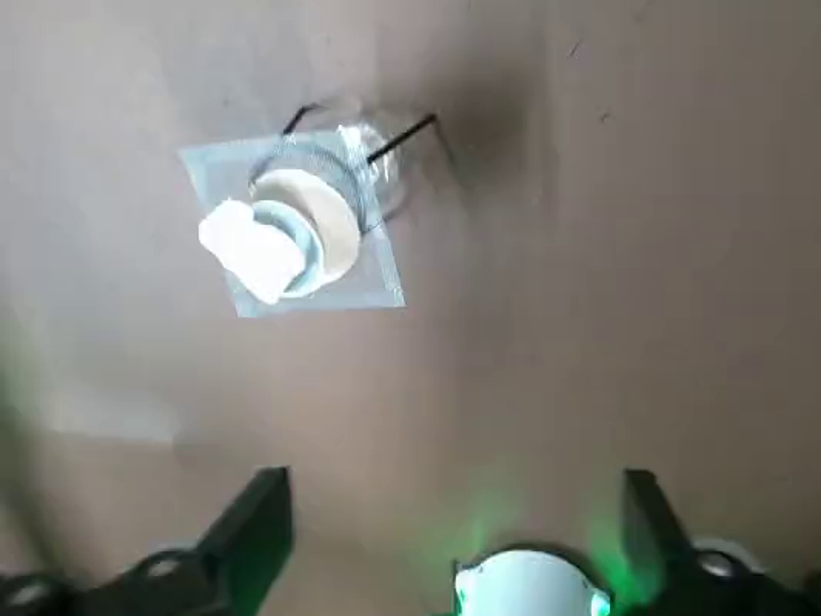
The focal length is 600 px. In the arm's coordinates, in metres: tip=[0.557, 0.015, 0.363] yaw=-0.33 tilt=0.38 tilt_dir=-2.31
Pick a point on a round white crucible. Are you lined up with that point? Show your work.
Round white crucible: pixel (316, 214)
Where the gripper would land: (555, 139)
Error right in the image ~ -0.143 m
Error up in the image ~ -0.018 m
Image right, in the arm's axes = (cos(yaw), sin(yaw)) = (cos(-0.33), sin(-0.33)) = (0.946, -0.324)
Image up, in the arm's axes = (-sin(yaw), cos(yaw)) = (0.324, 0.946)
Move = error right * image right + error up * image up = -0.143 * (0.946, -0.324) + (-0.018) * (0.324, 0.946) = (-0.141, 0.029) m
Goal = tip + move = (0.557, 0.015) + (-0.141, 0.029) = (0.416, 0.044) m
Length of the move = sqrt((-0.141)**2 + 0.029**2) = 0.144 m
Lined up (within 0.02 m)? 0.144 >= 0.02, so no
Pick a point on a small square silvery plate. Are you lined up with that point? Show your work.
Small square silvery plate: pixel (362, 285)
Where the gripper would land: (555, 139)
Error right in the image ~ -0.123 m
Error up in the image ~ -0.074 m
Image right, in the arm's axes = (cos(yaw), sin(yaw)) = (cos(-0.33), sin(-0.33)) = (0.946, -0.324)
Image up, in the arm's axes = (-sin(yaw), cos(yaw)) = (0.324, 0.946)
Move = error right * image right + error up * image up = -0.123 * (0.946, -0.324) + (-0.074) * (0.324, 0.946) = (-0.140, -0.030) m
Goal = tip + move = (0.557, 0.015) + (-0.140, -0.030) = (0.417, -0.015) m
Length of the move = sqrt((-0.140)**2 + (-0.030)**2) = 0.143 m
Lined up (within 0.02 m)? 0.143 >= 0.02, so no
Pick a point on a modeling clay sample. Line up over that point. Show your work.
Modeling clay sample: pixel (248, 245)
Where the gripper would land: (555, 139)
Error right in the image ~ -0.192 m
Error up in the image ~ -0.040 m
Image right, in the arm's axes = (cos(yaw), sin(yaw)) = (cos(-0.33), sin(-0.33)) = (0.946, -0.324)
Image up, in the arm's axes = (-sin(yaw), cos(yaw)) = (0.324, 0.946)
Move = error right * image right + error up * image up = -0.192 * (0.946, -0.324) + (-0.040) * (0.324, 0.946) = (-0.195, 0.024) m
Goal = tip + move = (0.557, 0.015) + (-0.195, 0.024) = (0.362, 0.039) m
Length of the move = sqrt((-0.195)**2 + 0.024**2) = 0.196 m
Lined up already (within 0.02 m)? 0.196 >= 0.02, so no
